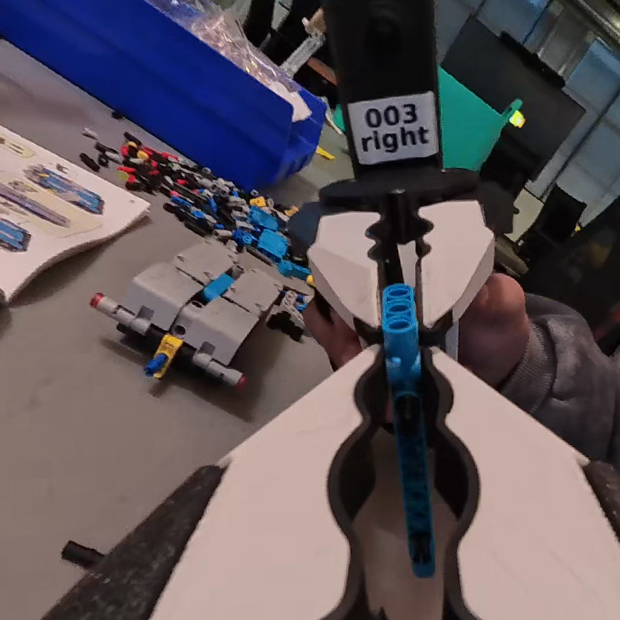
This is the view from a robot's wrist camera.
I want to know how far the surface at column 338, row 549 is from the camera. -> 7 centimetres.
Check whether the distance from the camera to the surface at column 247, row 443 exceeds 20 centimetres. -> No.
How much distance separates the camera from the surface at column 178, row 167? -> 58 centimetres.
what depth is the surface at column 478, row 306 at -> 27 centimetres.
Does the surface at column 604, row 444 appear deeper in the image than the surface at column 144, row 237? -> No.
